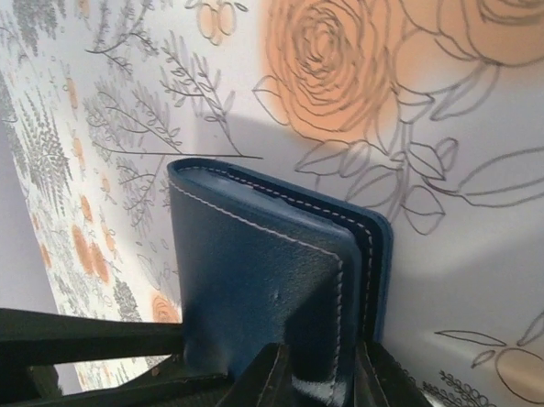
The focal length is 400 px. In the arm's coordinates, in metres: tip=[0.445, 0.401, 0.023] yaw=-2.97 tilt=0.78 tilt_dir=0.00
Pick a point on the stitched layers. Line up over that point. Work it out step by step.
Stitched layers: at (269, 266)
Going straight down, the gripper lands at: (328, 363)
Offset right in the image ≈ -0.014 m
Offset up in the image ≈ 0.023 m
Image right, in the arm's axes = (cos(yaw), sin(yaw)) = (cos(-2.97), sin(-2.97)) = (-0.985, -0.171)
Image up, in the arm's axes = (-sin(yaw), cos(yaw)) = (0.171, -0.985)
Move = offset right × image right + offset up × image up = -0.014 × (-0.985, -0.171) + 0.023 × (0.171, -0.985) = (0.018, -0.020) m
Goal = tip + move = (0.445, 0.401) + (0.018, -0.020) = (0.463, 0.381) m
Length of the move = √(0.018² + (-0.020)²) = 0.027 m
Lined up already (within 0.02 m)? 0.027 ≥ 0.02, so no
